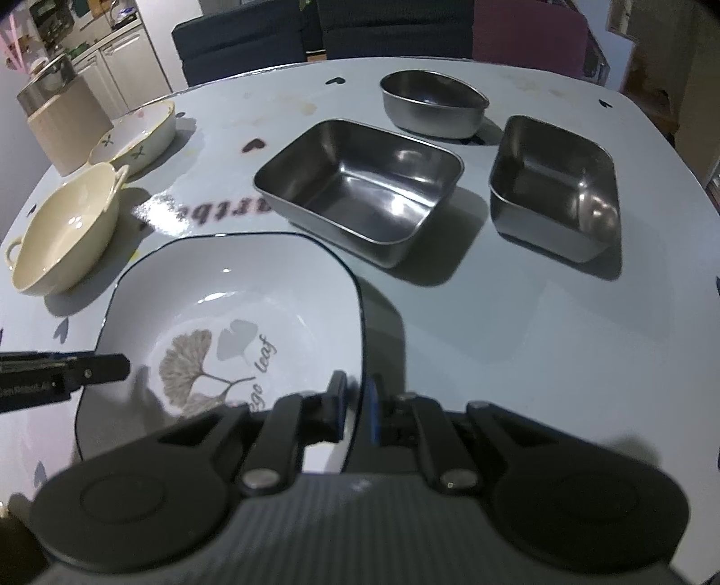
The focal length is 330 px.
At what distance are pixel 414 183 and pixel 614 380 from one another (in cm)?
21.9

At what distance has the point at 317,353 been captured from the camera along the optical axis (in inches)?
7.33

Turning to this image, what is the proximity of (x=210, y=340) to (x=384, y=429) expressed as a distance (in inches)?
6.47

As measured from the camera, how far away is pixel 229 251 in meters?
0.212

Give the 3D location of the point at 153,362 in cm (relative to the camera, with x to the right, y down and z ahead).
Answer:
(-15.3, 4.0, 20.6)

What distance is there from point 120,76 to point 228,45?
1753 mm

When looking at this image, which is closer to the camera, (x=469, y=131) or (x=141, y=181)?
(x=469, y=131)

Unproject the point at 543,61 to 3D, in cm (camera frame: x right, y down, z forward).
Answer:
(91.8, -125.1, 117.2)

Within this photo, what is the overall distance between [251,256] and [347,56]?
76.3cm

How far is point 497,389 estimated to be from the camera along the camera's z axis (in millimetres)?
190

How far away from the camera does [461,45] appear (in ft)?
2.044

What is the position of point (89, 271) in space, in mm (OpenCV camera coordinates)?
(-296, -38, 270)

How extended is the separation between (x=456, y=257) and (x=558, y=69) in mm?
1799

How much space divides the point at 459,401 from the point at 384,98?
285 millimetres

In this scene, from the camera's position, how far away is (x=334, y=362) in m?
0.167

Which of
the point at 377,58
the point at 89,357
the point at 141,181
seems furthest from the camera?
the point at 377,58

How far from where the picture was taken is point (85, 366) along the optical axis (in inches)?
5.94

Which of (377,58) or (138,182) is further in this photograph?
(377,58)

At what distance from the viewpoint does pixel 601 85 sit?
1299 mm

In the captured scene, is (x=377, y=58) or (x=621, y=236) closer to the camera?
(x=621, y=236)

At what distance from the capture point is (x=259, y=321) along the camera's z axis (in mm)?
213

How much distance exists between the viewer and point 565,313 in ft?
0.683

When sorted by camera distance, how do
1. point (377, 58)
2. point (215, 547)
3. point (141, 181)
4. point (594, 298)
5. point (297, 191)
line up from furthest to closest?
point (377, 58), point (141, 181), point (297, 191), point (594, 298), point (215, 547)
